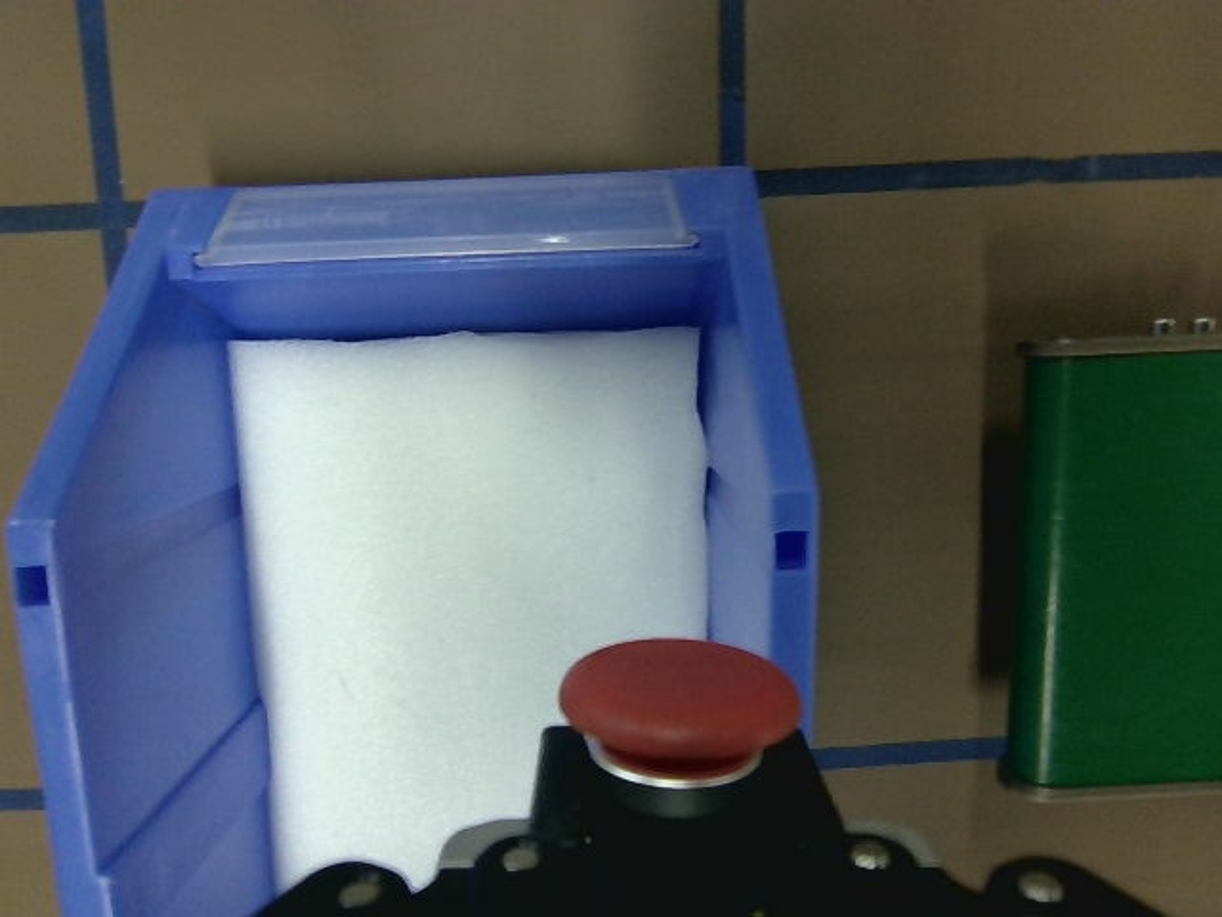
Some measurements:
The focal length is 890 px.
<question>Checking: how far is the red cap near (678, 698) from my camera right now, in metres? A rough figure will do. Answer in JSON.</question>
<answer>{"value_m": 0.15}</answer>
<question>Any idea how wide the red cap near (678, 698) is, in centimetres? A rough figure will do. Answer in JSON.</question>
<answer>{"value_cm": 4}</answer>
